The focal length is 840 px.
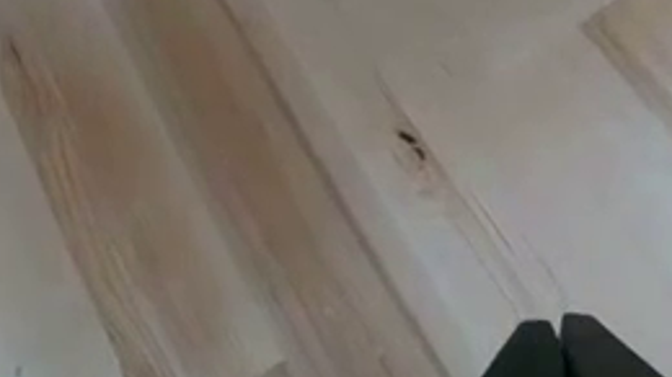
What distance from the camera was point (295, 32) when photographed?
25.0 centimetres

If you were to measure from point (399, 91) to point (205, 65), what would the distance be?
6.4 cm

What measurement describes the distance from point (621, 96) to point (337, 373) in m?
0.102

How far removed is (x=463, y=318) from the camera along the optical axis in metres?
0.206

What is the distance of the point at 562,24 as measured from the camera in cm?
21.5

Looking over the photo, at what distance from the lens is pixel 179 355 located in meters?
0.238

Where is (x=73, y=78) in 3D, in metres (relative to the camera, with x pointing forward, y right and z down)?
(0.280, -0.082, -0.035)

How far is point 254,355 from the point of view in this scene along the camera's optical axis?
0.228 metres

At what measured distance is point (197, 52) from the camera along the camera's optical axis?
0.861 ft

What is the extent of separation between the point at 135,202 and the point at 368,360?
0.089 m

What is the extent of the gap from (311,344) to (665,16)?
4.92 inches

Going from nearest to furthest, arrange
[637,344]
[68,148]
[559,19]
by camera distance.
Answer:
[637,344]
[559,19]
[68,148]

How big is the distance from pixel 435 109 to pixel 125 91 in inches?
4.02

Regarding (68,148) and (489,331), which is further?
(68,148)

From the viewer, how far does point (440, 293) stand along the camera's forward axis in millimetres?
211

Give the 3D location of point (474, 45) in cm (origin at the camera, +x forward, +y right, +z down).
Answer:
(22.4, 3.8, -3.9)

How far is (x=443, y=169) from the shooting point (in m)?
0.219

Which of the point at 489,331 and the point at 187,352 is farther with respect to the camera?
the point at 187,352

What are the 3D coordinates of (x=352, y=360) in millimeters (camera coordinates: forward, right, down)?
(216, 5, 45)

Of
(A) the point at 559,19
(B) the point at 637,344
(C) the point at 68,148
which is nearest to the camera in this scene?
(B) the point at 637,344

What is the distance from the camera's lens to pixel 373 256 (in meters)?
0.221

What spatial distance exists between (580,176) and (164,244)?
121 millimetres
